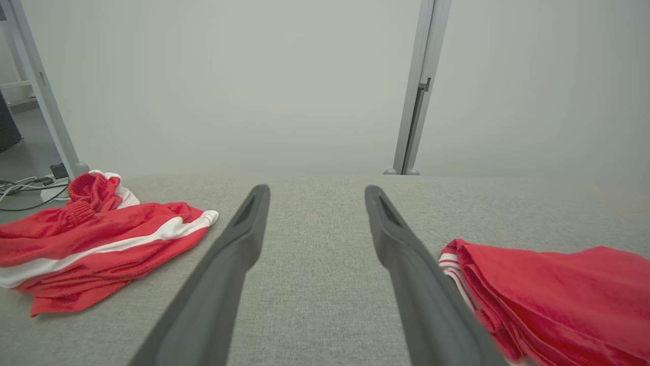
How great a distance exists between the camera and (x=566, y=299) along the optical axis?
0.601 ft

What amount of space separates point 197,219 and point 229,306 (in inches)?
10.34

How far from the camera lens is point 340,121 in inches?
27.18

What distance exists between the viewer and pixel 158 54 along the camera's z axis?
613 mm

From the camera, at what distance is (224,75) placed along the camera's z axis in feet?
2.09

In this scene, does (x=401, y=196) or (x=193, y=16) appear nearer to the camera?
(x=401, y=196)

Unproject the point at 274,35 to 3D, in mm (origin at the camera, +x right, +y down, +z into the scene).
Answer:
(-122, -342, 595)

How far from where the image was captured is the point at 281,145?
0.72 metres

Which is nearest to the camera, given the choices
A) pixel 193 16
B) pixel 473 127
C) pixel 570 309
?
pixel 570 309

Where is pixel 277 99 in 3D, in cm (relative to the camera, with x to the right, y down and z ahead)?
(-13.0, -20.6, 66.4)

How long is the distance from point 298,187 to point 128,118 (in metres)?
0.62

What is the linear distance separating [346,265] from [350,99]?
510 mm

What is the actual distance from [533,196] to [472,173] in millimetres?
392

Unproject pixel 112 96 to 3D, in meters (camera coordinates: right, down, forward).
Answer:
(-0.587, -0.219, 0.661)

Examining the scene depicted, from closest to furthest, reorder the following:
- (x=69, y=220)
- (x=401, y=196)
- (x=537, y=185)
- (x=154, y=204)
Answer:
(x=69, y=220)
(x=154, y=204)
(x=401, y=196)
(x=537, y=185)

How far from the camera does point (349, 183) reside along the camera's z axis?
413 mm

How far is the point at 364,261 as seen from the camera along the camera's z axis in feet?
0.83

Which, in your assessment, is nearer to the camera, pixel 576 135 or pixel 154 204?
pixel 154 204

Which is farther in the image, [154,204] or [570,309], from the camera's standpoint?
[154,204]

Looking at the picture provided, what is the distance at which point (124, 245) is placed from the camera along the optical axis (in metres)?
0.23

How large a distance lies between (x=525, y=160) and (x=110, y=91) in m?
1.21

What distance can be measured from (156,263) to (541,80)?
900 mm

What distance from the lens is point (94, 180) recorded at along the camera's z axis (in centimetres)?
34.6
